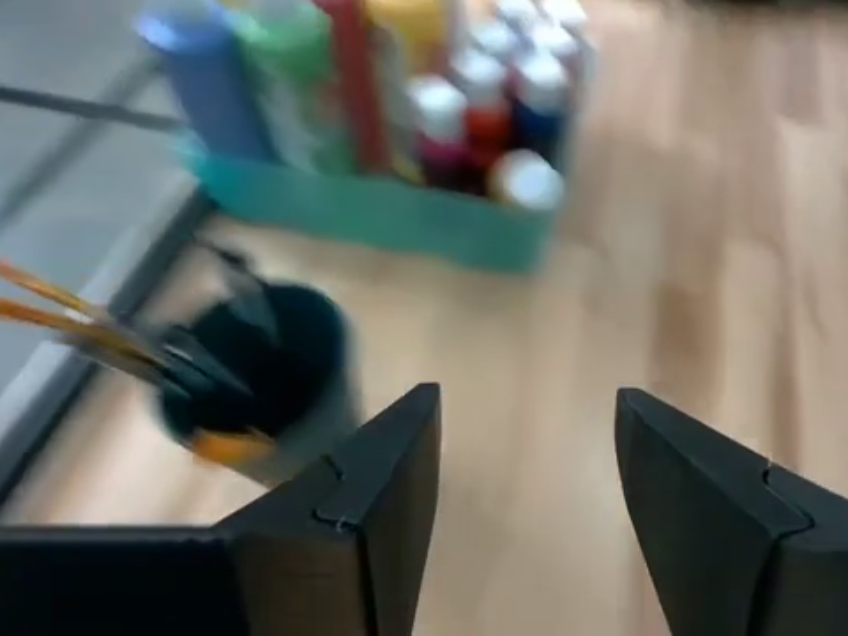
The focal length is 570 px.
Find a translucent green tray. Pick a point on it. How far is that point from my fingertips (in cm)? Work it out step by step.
Where the fingertips would meet: pixel (532, 422), depth ≈ 11.0 cm
Translucent green tray: pixel (366, 211), depth ≈ 36.4 cm
Ahead = object depth − fingertip depth = 36.4 − 11.0 = 25.4 cm
Right of the fingertips ≈ -8.2 cm
Down from the fingertips ≈ -9.0 cm
Distance = √(ahead² + right² + down²) = √(25.4² + (-8.2)² + (-9.0)²) = 28.2 cm
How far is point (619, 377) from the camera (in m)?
0.342
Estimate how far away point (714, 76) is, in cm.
50.6
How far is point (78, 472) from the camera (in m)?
0.311
